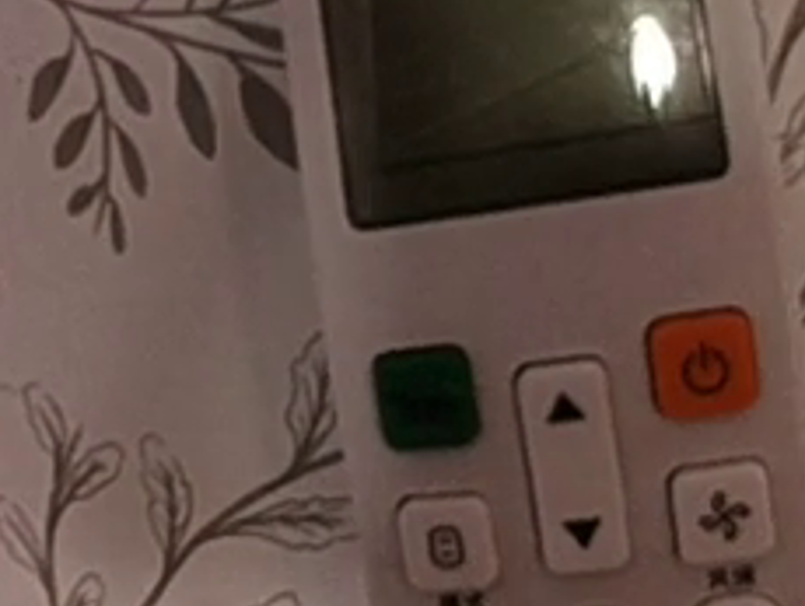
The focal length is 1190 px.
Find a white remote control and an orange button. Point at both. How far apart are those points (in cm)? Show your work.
White remote control: pixel (530, 89), depth ≈ 11.0 cm
Orange button: pixel (701, 352), depth ≈ 10.7 cm
Offset in the image plane ≈ 2.9 cm
Depth offset = 11.0 − 10.7 = 0.3 cm
Distance = √(offset in the image plane² + depth offset²) = √(2.9² + 0.3²) = 2.9 cm
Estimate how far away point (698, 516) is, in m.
0.11
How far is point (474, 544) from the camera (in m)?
0.11
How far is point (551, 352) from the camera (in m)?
0.11
